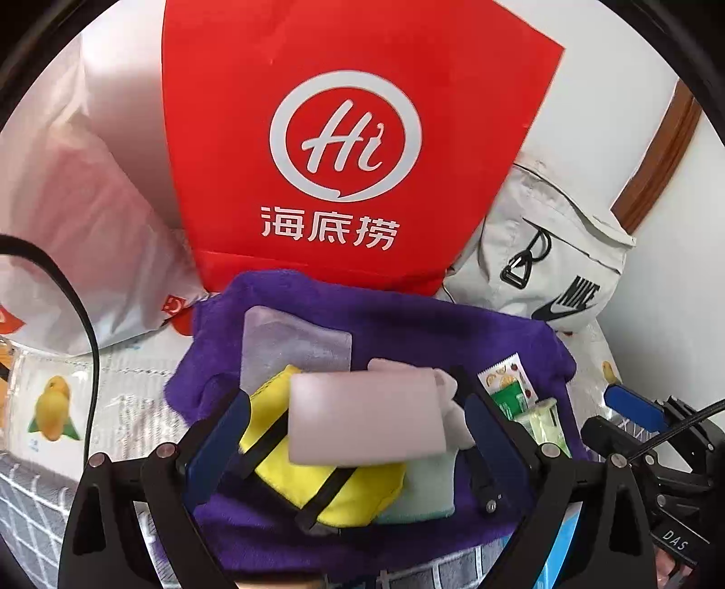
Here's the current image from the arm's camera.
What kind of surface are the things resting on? They rest on a surface covered with a light, fruit-printed cover and a grey checked cloth.
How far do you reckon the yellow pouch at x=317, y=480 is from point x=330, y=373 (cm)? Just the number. 6.8
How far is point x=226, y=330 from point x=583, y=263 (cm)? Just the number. 36.5
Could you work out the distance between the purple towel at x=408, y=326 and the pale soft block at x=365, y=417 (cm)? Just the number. 13.1
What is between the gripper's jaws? A pale pink, block-shaped object is between the gripper's jaws.
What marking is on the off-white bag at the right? It has a black Nike name and swoosh logo.
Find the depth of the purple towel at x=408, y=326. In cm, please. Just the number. 25.1
